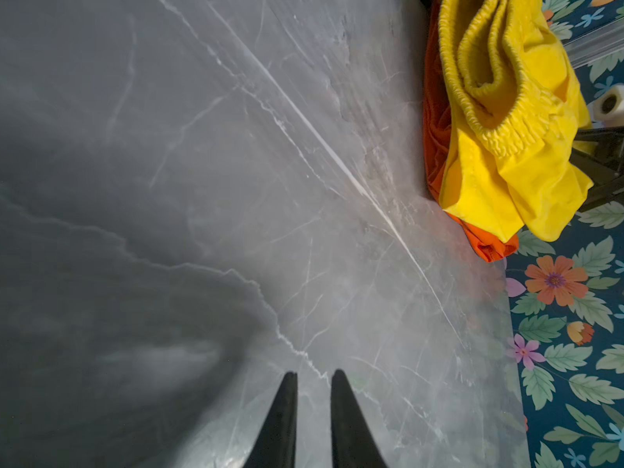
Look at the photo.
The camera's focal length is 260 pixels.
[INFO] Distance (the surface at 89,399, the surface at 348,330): 11 cm
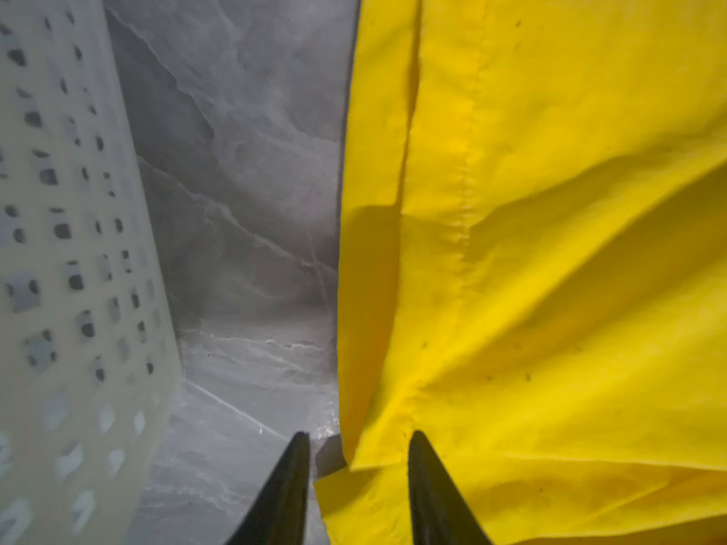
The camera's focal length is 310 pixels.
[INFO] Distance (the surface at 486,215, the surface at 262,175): 9 cm
